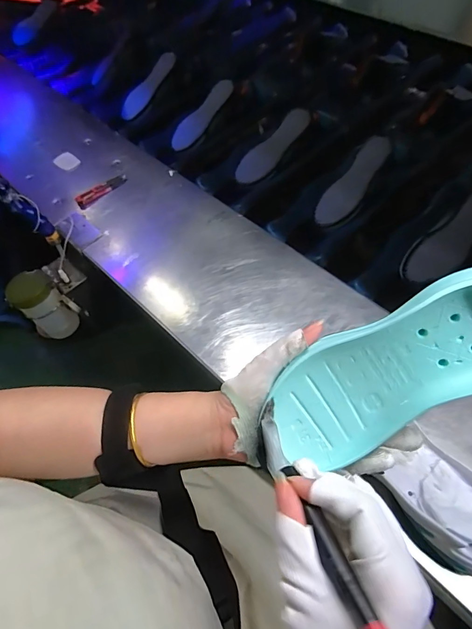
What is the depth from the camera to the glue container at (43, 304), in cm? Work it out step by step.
Edge pixels: (15, 276), (72, 334)
True size parallel to the image plane ≈ 15.2 cm
Size in pixels = √((72 − 15)² + (334 − 276)²) = 81 px
Focal length ≈ 370 px
Distance from the camera = focal length × true size ÷ size in pixels = 370 × 15.2 ÷ 81 = 69.4 cm
